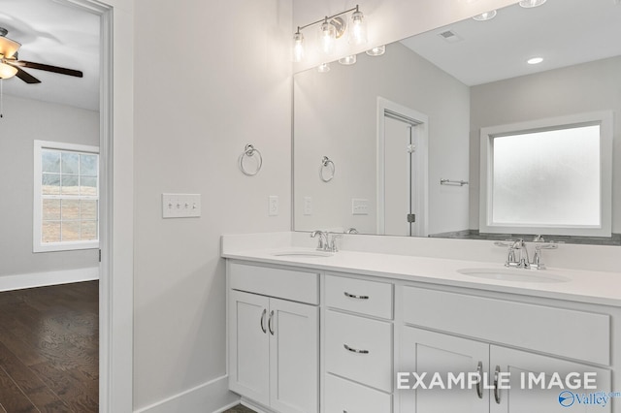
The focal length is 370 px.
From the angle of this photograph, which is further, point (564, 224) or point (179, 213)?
point (179, 213)

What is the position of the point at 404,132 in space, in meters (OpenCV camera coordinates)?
(0.52, -0.41, 2.05)

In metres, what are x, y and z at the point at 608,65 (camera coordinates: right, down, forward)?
(1.17, -0.55, 1.45)

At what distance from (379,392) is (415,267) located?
521 mm

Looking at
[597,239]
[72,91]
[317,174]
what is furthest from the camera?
[72,91]

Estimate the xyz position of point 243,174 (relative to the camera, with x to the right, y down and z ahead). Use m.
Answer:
(-0.40, -0.19, 2.21)

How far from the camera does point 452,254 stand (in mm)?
1823

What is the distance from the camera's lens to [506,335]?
1.18 meters

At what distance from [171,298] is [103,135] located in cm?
85

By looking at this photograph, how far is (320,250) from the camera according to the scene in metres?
2.26

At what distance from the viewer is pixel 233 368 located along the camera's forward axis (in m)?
2.05

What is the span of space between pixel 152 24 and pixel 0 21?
221 centimetres

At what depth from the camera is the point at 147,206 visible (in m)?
1.78

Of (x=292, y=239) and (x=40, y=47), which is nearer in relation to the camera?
(x=292, y=239)

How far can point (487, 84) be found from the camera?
5.76 feet

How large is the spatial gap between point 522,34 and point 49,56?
426 cm

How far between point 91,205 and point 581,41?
20.8ft

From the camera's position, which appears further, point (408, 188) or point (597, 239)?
point (408, 188)

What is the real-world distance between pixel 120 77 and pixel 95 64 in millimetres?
2863

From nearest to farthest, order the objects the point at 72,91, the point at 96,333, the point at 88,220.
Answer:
the point at 96,333 < the point at 72,91 < the point at 88,220

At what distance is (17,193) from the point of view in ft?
16.3

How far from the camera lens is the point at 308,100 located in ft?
8.16

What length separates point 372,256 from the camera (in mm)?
1986
